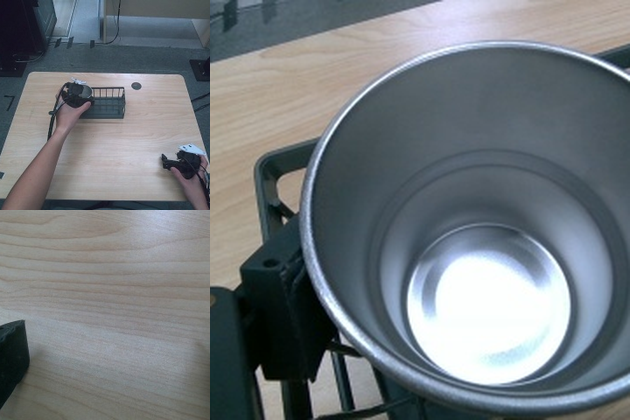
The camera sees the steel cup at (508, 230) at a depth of 5.1 inches.
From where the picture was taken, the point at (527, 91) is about 3.2 inches away.
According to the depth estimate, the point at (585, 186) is 3.6 inches from the camera.
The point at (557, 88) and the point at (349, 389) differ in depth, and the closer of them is the point at (557, 88).
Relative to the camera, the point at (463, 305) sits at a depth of 4.9 inches.
